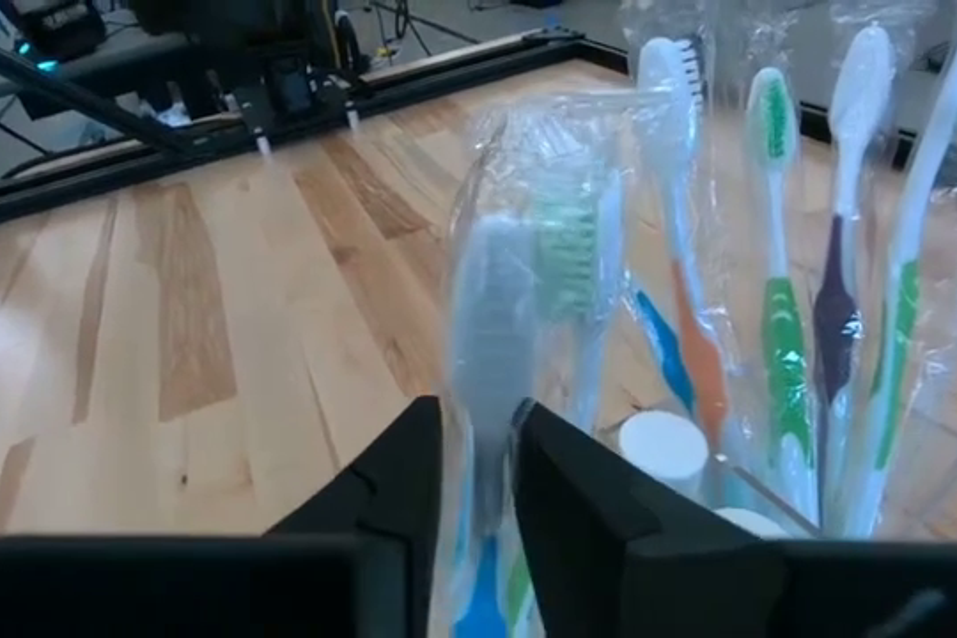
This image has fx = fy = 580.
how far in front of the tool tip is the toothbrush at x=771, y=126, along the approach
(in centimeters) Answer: Roughly 9 centimeters ahead of the tips.
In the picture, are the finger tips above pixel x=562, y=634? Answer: Yes.
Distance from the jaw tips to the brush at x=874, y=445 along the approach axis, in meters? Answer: Something like 0.05 meters.
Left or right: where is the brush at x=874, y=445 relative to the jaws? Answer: Right, as far as I can tell.
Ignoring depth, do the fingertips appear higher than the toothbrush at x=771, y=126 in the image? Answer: No.
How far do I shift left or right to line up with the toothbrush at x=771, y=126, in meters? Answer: That's 0.10 meters right.
